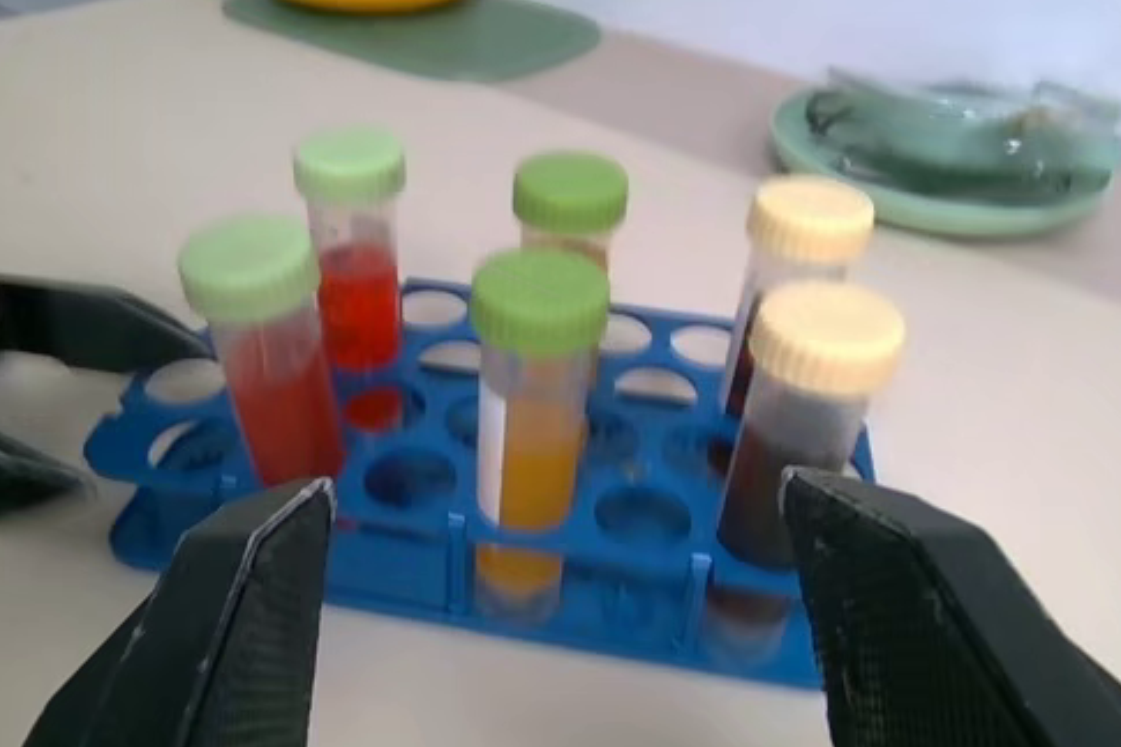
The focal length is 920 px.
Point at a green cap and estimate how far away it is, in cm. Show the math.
Pixel: (539, 301)
Opposite edges: (470, 301), (609, 301)
Span in the image = 609 − 470 = 139 px
Real span ≈ 3.3 cm
Depth = focal length × real span ÷ span in the image = 920 × 3.3 ÷ 139 = 21.8 cm
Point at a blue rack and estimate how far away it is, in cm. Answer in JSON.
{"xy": [657, 590], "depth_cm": 27.2}
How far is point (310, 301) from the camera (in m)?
0.237
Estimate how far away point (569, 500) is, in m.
0.261
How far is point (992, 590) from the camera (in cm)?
7.0
